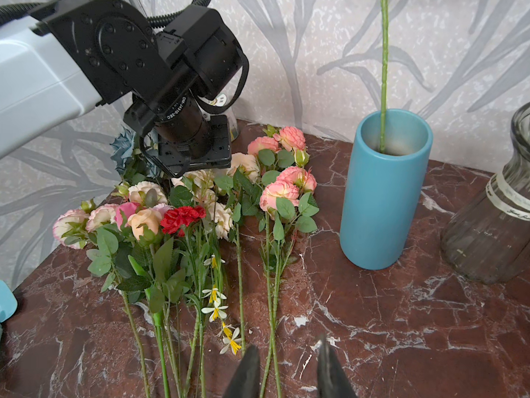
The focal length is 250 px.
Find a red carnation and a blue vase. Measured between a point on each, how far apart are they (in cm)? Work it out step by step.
Red carnation: pixel (181, 216), depth ≈ 39.7 cm
Blue vase: pixel (384, 179), depth ≈ 24.6 cm
Offset in the image plane ≈ 26.8 cm
Depth offset = 39.7 − 24.6 = 15.1 cm
Total distance = √(offset in the image plane² + depth offset²) = √(26.8² + 15.1²) = 30.8 cm
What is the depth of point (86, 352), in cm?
40.3
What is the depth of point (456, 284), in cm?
36.4
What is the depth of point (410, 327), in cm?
34.5
